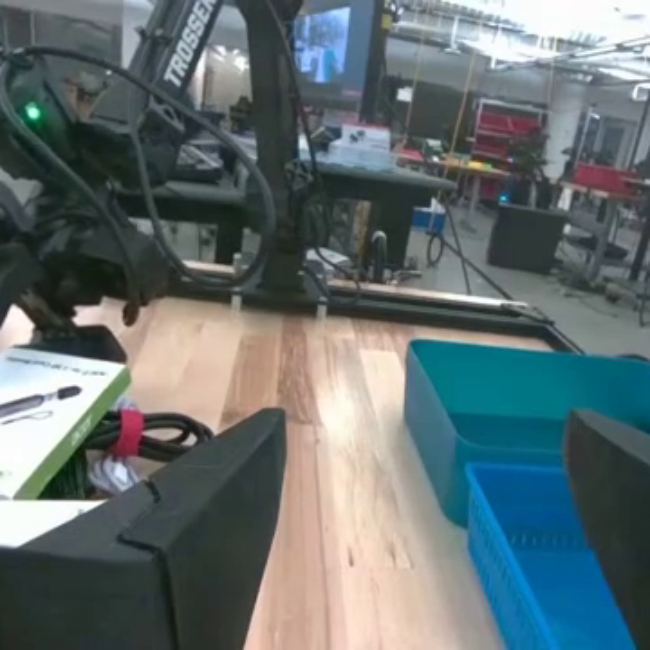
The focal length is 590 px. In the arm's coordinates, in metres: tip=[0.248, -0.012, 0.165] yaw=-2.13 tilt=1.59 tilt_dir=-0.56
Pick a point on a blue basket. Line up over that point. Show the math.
Blue basket: pixel (542, 620)
Spot straight below the gripper: below the picture
Error right in the picture ≈ 0.094 m
Error up in the picture ≈ 0.102 m
Picture right, in the arm's axes = (cos(yaw), sin(yaw)) = (cos(-2.13), sin(-2.13)) = (-0.531, -0.848)
Picture up, in the arm's axes = (-sin(yaw), cos(yaw)) = (0.848, -0.531)
Move = error right × picture right + error up × picture up = 0.094 × (-0.531, -0.848) + 0.102 × (0.848, -0.531) = (0.037, -0.134) m
Goal = tip + move = (0.248, -0.012) + (0.037, -0.134) = (0.285, -0.146) m
Distance to move = √(0.037² + (-0.134)²) = 0.139 m
Already lined up (within 0.02 m)? 0.139 ≥ 0.02, so no
